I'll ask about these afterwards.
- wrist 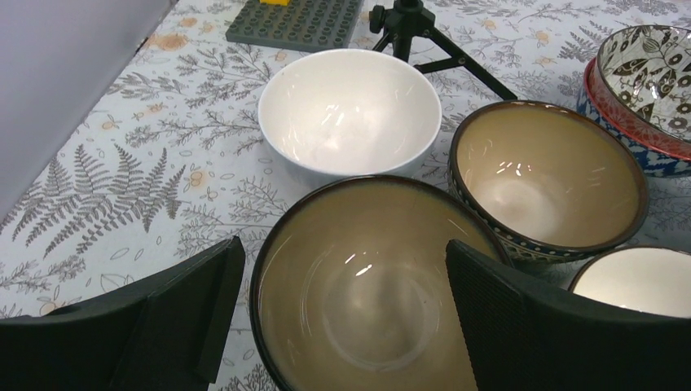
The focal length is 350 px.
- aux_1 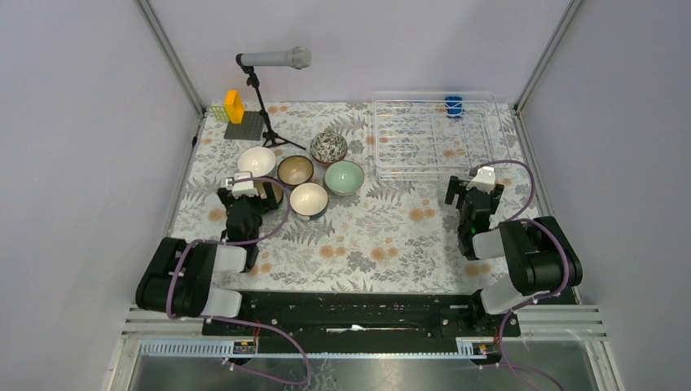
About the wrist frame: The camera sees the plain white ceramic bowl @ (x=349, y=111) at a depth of 27 cm.
